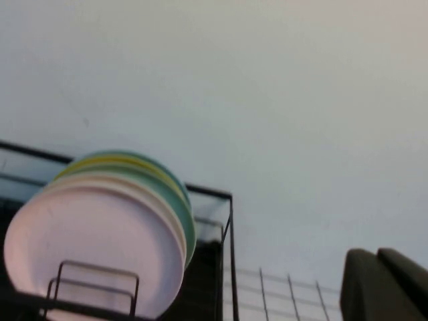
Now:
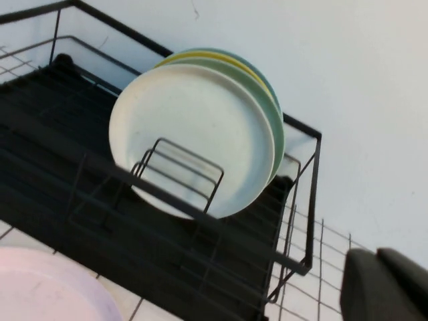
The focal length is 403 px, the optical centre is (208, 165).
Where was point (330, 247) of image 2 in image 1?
[273, 295]
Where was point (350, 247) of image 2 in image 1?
[291, 289]
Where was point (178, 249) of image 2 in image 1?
out of view
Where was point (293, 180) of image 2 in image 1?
[220, 243]
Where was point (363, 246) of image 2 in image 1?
[303, 284]
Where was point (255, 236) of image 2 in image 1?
[197, 310]
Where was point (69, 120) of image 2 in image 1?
out of view
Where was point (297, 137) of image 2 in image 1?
[212, 203]
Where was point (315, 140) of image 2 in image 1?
[228, 201]
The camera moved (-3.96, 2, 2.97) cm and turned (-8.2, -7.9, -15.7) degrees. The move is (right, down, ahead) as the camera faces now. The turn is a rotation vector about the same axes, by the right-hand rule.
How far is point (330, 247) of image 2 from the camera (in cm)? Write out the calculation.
In image 1: (273, 295)
Lens distortion: small
Without the rotation = (273, 295) rotated by (8.2, 7.9, 15.7) degrees = (297, 257)
Shift in x = 297 - 330 = -33 px
Pixels from centre = 297 - 208 = 89 px
Depth = (focal length * move right - pixels from centre * move ahead) / shift = (403 * (-3.96) - 89 * 2.97) / (-33) = (-1595.88 - 264.33) / (-33) = -1860.21 / (-33) = 56.4 cm
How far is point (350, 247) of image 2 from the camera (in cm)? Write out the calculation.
In image 1: (291, 289)
Lens distortion: small
Without the rotation = (291, 289) rotated by (8.2, 7.9, 15.7) degrees = (317, 257)
Shift in x = 317 - 350 = -33 px
Pixels from centre = 317 - 208 = 109 px
Depth = (focal length * move right - pixels from centre * move ahead) / shift = (403 * (-3.96) - 109 * 2.97) / (-33) = (-1595.88 - 323.73) / (-33) = -1919.61 / (-33) = 58.2 cm
